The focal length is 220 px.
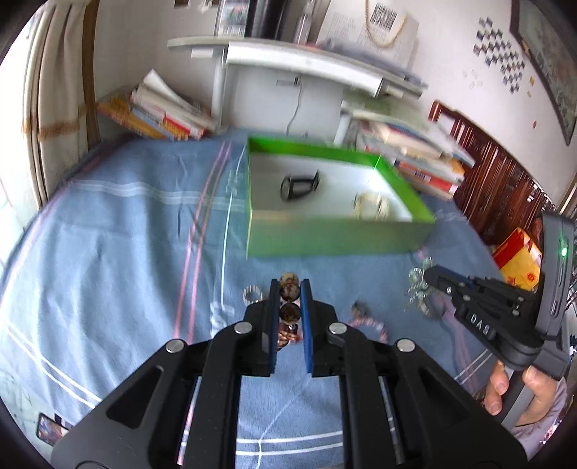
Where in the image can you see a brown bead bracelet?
[289,286]

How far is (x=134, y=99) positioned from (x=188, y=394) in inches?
19.85

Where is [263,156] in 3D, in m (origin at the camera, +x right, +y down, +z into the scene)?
(-0.044, -0.132, 0.383)

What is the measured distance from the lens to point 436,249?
35.1 centimetres

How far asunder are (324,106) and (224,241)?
51.7 cm

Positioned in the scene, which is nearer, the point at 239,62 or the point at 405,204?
the point at 239,62

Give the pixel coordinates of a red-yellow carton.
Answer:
(515, 252)

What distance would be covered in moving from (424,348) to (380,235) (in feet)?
0.541

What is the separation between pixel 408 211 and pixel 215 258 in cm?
32.3

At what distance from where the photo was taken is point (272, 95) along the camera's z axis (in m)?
0.543

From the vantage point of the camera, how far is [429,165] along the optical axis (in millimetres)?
435

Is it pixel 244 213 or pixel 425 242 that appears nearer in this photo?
pixel 244 213

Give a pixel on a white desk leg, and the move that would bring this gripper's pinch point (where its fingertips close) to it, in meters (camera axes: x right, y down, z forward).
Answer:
[220,90], offset (-0.168, -0.378, 0.322)

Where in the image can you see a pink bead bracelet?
[367,322]

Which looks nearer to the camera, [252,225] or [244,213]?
[252,225]

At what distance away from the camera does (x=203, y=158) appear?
413mm

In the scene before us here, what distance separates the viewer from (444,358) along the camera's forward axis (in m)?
0.199

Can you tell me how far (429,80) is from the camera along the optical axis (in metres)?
0.498

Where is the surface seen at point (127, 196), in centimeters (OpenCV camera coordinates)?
(-26.5, -5.4, 29.5)

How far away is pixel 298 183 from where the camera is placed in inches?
14.90

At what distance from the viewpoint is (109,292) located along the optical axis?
0.612 feet
